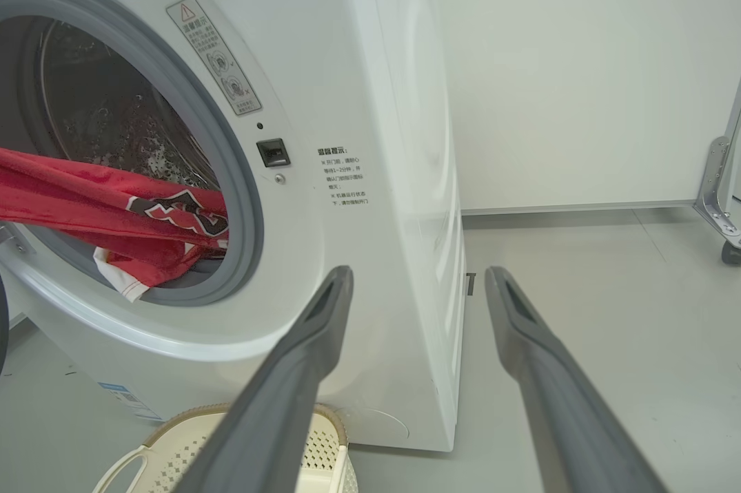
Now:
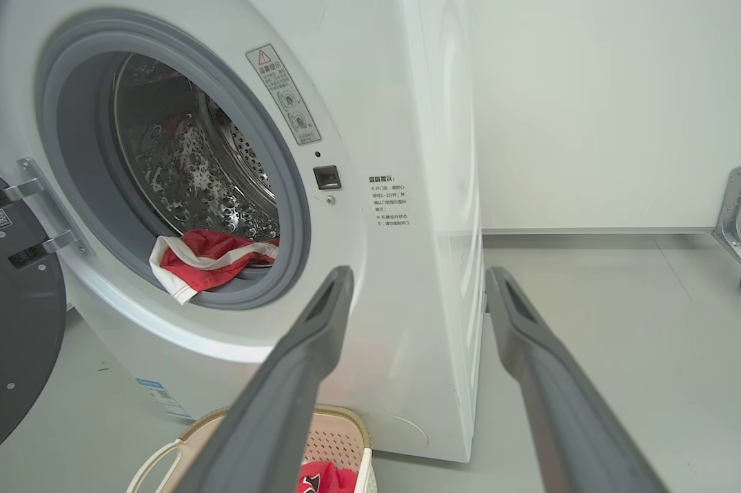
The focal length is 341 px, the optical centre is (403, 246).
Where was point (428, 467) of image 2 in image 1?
[411, 457]
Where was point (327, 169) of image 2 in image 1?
[272, 142]
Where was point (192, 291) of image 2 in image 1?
[143, 287]
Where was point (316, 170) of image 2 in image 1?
[260, 144]
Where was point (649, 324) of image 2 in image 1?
[632, 300]
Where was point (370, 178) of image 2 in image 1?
[319, 151]
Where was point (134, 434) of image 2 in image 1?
[103, 439]
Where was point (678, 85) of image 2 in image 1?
[658, 53]
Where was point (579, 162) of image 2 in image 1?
[559, 137]
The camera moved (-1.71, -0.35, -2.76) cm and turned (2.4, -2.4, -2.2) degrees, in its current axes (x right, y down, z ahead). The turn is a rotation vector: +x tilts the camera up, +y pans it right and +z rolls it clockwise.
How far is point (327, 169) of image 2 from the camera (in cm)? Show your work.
Match in image 1: (272, 142)
Lens distortion: small
Without the rotation = (272, 142) rotated by (-2.4, 2.4, 2.2) degrees = (293, 154)
Disparity in x = 293 - 327 = -34 px
Pixels from centre = 293 - 403 = -110 px
Depth = (focal length * move right - pixels from centre * move ahead) / disparity = (341 * (-1.71) - (-110) * (-2.76)) / (-34) = (-583.11 - 303.6) / (-34) = -886.71 / (-34) = 26.1 cm
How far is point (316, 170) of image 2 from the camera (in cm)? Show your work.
Match in image 1: (260, 144)
Lens distortion: small
Without the rotation = (260, 144) rotated by (-2.4, 2.4, 2.2) degrees = (282, 156)
Disparity in x = 282 - 316 = -34 px
Pixels from centre = 282 - 403 = -121 px
Depth = (focal length * move right - pixels from centre * move ahead) / disparity = (341 * (-1.71) - (-121) * (-2.76)) / (-34) = (-583.11 - 333.96) / (-34) = -917.07 / (-34) = 27.0 cm
